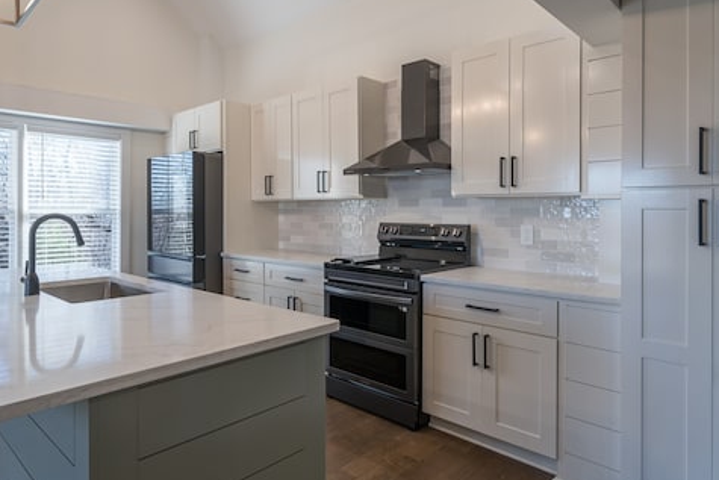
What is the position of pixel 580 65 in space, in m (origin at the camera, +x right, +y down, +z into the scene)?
(1.14, -0.90, 2.42)

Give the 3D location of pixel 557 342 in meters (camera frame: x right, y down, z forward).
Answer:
(0.95, 0.49, 2.34)

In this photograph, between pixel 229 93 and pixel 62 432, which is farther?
pixel 229 93

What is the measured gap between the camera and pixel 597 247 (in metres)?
2.72

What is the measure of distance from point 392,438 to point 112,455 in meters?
1.98

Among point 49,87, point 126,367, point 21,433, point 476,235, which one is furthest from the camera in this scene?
point 49,87

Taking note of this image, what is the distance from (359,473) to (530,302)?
1.21m

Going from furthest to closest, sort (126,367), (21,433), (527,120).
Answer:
(527,120) > (21,433) > (126,367)

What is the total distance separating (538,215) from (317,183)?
1.71m

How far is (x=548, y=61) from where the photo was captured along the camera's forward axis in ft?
8.31

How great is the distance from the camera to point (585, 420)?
2.29 meters

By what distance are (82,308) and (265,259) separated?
2.10 meters

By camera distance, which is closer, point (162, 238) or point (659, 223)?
point (659, 223)

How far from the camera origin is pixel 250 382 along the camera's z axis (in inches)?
53.9

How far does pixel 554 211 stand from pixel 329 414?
1893 millimetres

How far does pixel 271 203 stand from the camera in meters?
4.65

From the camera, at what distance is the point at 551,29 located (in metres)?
2.51

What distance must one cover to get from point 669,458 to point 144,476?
6.54ft

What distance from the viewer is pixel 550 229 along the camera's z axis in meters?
2.89

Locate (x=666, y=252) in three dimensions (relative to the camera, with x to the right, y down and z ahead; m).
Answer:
(1.25, 0.04, 1.97)

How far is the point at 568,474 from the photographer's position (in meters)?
2.38

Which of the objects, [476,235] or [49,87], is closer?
[476,235]

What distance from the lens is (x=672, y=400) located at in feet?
6.54
